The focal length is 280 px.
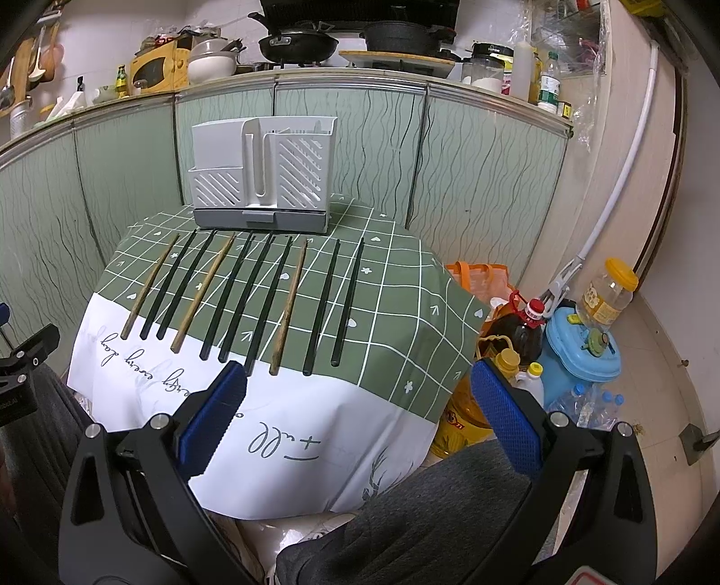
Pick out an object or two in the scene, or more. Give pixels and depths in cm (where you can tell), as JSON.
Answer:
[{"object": "jar", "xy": [608, 293]}, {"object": "blue container", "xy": [577, 344], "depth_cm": 54.0}]

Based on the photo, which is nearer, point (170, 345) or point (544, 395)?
point (170, 345)

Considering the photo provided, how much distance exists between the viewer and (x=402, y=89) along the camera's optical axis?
1.977 ft

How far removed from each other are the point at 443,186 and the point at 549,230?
0.362 meters

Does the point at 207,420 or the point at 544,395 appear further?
the point at 544,395

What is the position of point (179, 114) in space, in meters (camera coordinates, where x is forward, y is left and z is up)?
(0.721, 0.665, 0.648)

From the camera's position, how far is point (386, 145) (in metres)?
0.709

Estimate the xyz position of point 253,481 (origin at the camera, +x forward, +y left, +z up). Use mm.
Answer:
(164, 81, -150)

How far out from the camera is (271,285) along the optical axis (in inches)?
12.65

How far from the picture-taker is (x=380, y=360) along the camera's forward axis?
0.258 meters

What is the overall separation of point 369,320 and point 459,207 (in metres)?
0.608

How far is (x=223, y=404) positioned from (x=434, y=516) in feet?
0.505

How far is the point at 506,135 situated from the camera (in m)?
0.600

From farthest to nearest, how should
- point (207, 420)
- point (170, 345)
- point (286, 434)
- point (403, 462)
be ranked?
point (403, 462), point (170, 345), point (286, 434), point (207, 420)

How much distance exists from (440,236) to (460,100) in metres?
0.423

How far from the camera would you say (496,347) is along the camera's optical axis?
510 millimetres

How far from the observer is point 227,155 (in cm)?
36.9

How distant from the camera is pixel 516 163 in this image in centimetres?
63.8
